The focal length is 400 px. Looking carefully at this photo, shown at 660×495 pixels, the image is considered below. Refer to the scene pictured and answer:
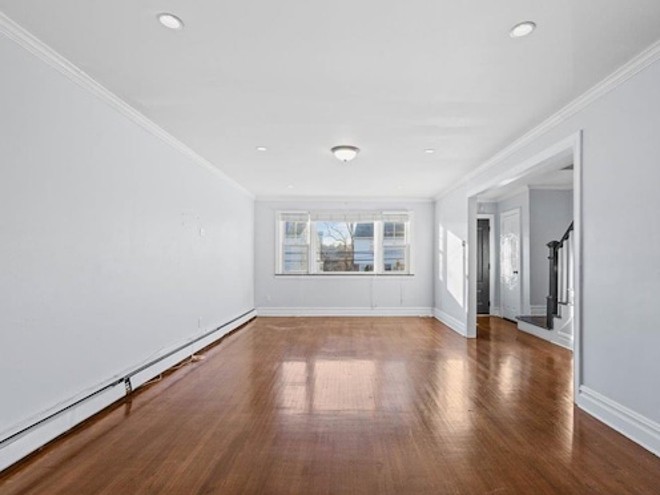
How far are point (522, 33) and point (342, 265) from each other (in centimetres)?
633

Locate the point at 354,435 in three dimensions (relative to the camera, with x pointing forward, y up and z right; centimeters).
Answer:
(266, -129, 17)

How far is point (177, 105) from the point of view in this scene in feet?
11.6

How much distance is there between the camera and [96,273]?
3147 millimetres

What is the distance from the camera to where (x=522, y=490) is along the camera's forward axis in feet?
6.50

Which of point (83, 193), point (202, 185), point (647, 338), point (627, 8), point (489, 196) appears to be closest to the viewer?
point (627, 8)

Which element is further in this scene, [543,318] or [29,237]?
[543,318]

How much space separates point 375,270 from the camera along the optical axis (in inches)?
327

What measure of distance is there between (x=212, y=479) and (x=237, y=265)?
200 inches

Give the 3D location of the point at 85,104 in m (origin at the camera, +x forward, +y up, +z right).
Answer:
(3.09, 1.06, -1.81)

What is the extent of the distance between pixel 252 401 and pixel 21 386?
157cm

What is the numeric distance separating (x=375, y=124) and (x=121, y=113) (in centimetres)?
225

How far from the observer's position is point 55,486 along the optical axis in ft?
7.02

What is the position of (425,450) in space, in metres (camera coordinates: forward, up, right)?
(2.44, -1.29, 0.61)

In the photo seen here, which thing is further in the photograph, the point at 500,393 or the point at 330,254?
the point at 330,254

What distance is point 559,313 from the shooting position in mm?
5465

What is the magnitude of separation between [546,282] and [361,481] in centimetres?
651

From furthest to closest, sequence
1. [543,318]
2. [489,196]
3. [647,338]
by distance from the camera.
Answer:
[489,196] → [543,318] → [647,338]

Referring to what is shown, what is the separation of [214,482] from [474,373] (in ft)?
9.60

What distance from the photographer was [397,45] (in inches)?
97.2

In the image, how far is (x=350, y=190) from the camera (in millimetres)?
7473

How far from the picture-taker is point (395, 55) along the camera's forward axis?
8.45 ft
